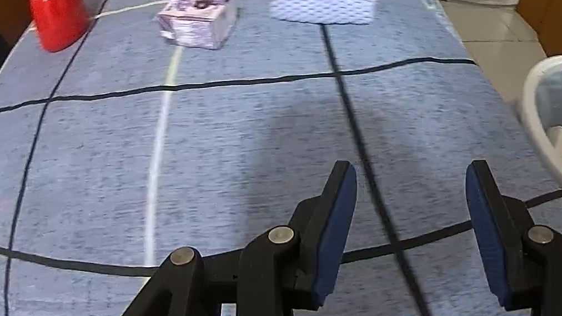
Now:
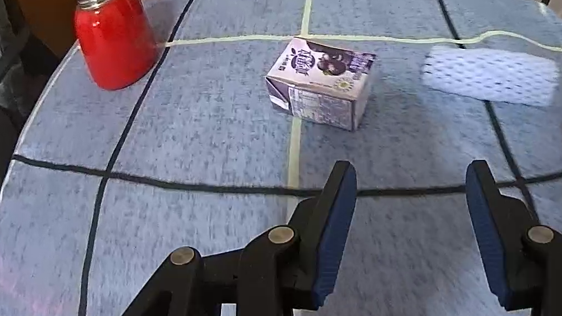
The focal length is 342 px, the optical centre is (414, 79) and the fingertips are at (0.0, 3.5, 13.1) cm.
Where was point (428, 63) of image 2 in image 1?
out of view
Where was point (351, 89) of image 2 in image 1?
[211, 14]
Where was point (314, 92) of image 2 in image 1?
[186, 20]
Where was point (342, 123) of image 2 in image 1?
[208, 43]
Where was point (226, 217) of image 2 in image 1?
[125, 108]
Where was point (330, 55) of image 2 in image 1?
out of view
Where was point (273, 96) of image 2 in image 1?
[163, 31]
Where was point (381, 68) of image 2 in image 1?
[244, 9]
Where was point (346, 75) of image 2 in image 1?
[210, 7]
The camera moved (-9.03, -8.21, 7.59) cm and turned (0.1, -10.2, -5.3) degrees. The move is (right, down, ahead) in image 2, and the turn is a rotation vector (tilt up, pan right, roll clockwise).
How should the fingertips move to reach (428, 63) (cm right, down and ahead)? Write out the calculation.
In image 1: out of view, so can't triangulate
Depth by eye ≈ 28.3 cm
Right of the camera = (x − centre x) × depth ÷ focal length = (428 − 414) × 28.3 ÷ 342 = 1.2 cm
Down from the camera = (y − centre y) × depth ÷ focal length = (63 − 79) × 28.3 ÷ 342 = -1.3 cm
Offset = (right, down, depth) − fingertips = (1.2, -1.3, 28.3) − (0.0, 3.5, 13.1) = (1.2, -4.8, 15.2) cm
Between the fingers? no
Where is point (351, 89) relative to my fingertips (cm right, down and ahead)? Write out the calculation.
In image 1: (211, 14)
Lens distortion: too large to triangulate
Depth by eye ≈ 23.2 cm
Right of the camera = (x − centre x) × depth ÷ focal length = (351 − 414) × 23.2 ÷ 342 = -4.3 cm
Down from the camera = (y − centre y) × depth ÷ focal length = (89 − 79) × 23.2 ÷ 342 = 0.7 cm
Offset = (right, down, depth) − fingertips = (-4.3, 0.7, 23.2) − (0.0, 3.5, 13.1) = (-4.3, -2.8, 10.1) cm
Between the fingers? no
